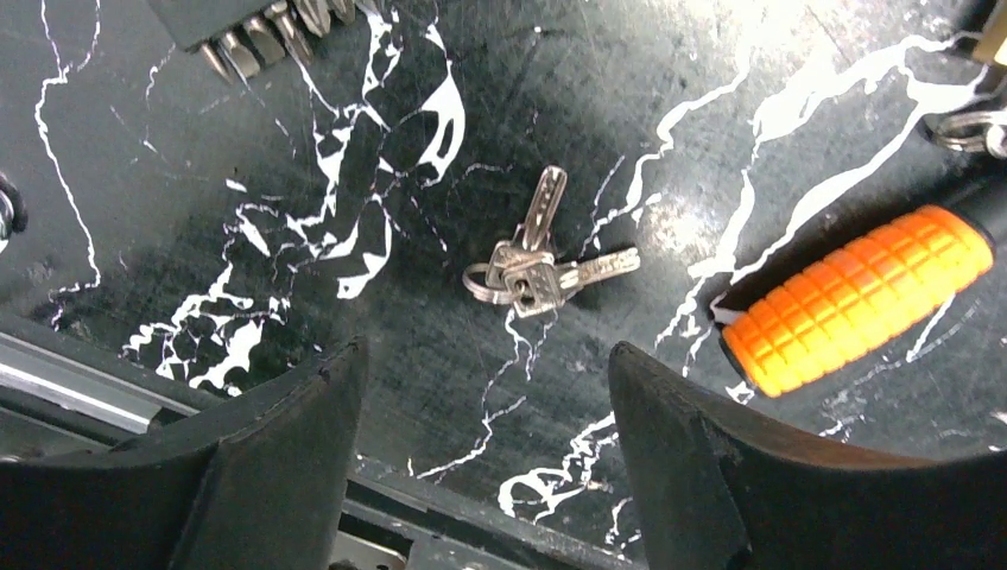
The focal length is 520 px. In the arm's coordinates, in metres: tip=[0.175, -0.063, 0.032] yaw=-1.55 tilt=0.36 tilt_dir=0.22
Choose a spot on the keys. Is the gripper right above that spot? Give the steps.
Keys: pixel (531, 283)
Where the gripper would land: (491, 313)
Error right in the image ≈ 0.012 m
Error up in the image ≈ 0.014 m
Image right, in the arm's axes = (cos(yaw), sin(yaw)) = (cos(-1.55), sin(-1.55)) = (0.021, -1.000)
Image up, in the arm's axes = (-sin(yaw), cos(yaw)) = (1.000, 0.021)
Move = error right × image right + error up × image up = 0.012 × (0.021, -1.000) + 0.014 × (1.000, 0.021) = (0.014, -0.012) m
New position = tip + move = (0.175, -0.063) + (0.014, -0.012) = (0.189, -0.075) m
Distance to move = √(0.014² + (-0.012)²) = 0.018 m
Lined up (within 0.02 m)? 0.018 < 0.02, so yes
